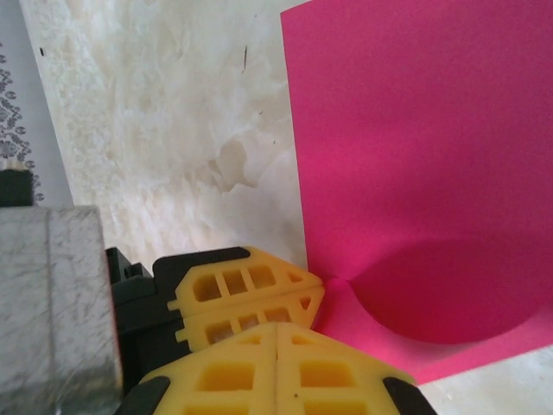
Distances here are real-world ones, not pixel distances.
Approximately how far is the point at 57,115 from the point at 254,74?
47.6 cm

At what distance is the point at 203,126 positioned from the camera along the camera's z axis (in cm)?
19.8

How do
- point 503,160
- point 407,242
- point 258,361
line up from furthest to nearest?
point 407,242 > point 503,160 > point 258,361

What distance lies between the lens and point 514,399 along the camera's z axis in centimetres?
10.1

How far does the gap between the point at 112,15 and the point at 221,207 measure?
7.32 inches

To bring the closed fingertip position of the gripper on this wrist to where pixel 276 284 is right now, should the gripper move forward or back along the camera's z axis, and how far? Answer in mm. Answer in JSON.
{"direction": "forward", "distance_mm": 42}

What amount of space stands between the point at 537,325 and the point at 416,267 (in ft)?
0.113

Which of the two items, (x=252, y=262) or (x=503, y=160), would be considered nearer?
(x=503, y=160)

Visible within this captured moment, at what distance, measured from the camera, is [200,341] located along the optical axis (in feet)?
0.363

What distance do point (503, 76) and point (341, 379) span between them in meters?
0.083

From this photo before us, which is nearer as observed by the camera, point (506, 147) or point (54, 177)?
point (506, 147)

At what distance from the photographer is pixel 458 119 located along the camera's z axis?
0.095m

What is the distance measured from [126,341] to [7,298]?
0.205ft

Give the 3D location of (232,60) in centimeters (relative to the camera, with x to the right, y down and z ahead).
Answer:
(-2.2, -7.3, 16.5)

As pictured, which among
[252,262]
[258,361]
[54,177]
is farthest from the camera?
[54,177]

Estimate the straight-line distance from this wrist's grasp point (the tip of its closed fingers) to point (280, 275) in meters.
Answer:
0.045

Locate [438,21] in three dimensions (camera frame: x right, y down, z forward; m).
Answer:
(0.045, -0.052, 0.093)

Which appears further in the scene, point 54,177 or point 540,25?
point 54,177

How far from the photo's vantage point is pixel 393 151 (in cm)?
11.2

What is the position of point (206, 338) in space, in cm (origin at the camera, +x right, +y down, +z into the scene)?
(-2.3, 4.2, 11.2)

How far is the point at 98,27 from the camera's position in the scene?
0.953 ft

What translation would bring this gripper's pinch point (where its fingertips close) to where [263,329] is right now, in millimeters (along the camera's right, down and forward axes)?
(-4, -6, -9)

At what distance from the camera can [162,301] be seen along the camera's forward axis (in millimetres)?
115

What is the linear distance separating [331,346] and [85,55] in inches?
14.78

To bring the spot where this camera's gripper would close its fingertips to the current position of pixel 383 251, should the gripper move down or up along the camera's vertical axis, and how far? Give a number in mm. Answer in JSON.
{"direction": "up", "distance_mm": 21}

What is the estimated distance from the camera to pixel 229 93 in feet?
0.565

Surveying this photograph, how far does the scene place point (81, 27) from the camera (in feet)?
1.062
